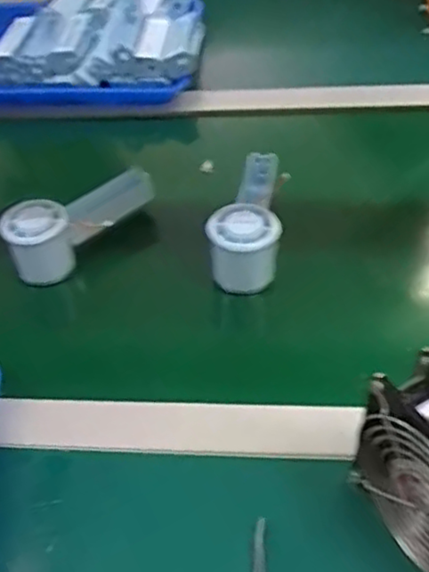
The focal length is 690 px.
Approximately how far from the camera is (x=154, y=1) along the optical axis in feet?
2.884

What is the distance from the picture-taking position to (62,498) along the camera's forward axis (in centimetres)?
46.4

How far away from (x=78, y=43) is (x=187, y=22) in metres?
0.136

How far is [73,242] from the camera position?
61.5 cm

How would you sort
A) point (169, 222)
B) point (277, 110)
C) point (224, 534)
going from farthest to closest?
point (277, 110) > point (169, 222) > point (224, 534)

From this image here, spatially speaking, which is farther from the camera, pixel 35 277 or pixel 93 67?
pixel 93 67

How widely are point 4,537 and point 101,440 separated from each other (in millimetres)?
93

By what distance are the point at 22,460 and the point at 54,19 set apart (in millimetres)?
564

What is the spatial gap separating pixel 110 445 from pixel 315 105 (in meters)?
0.487

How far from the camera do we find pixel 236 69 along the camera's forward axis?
958 mm

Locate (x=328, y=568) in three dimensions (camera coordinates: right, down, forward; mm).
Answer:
(70, 173, 430)

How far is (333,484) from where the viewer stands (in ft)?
1.514

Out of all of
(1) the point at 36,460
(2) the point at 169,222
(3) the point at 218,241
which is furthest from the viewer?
(2) the point at 169,222

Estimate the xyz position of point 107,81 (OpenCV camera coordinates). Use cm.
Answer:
(-12.8, -24.4, 80.9)

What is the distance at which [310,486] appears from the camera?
0.461 meters

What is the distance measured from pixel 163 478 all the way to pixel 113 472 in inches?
1.42

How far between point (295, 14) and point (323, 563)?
0.824 m

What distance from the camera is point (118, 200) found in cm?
63.5

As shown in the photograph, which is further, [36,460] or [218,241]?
[218,241]

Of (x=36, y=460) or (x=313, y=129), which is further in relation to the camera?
(x=313, y=129)

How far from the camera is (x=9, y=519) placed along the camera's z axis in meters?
0.448

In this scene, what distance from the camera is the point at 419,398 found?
0.396 m

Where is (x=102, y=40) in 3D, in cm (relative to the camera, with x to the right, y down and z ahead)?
(-13.5, -29.7, 81.8)
